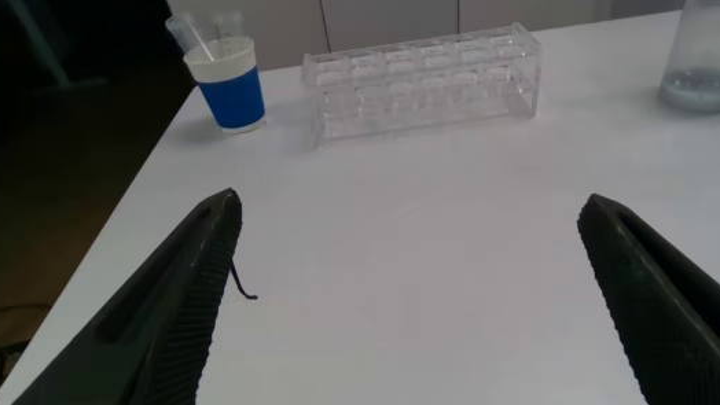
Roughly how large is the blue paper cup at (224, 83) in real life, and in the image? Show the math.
Physical size ≈ 9.8 cm
Endpoints: (218, 44), (232, 132)
Size in the image = √((232 − 218)² + (132 − 44)²) = 89 px
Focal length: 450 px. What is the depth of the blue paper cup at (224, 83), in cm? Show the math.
Depth = focal length × physical size ÷ size in the image = 450 × 9.8 ÷ 89 = 49.6 cm
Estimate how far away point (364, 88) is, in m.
0.454
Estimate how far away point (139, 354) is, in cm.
7.1
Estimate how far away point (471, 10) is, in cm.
128.0
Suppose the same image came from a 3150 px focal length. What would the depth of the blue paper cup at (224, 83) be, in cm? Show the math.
Depth = focal length × physical size ÷ size in the image = 3150 × 9.8 ÷ 89 = 346.9 cm
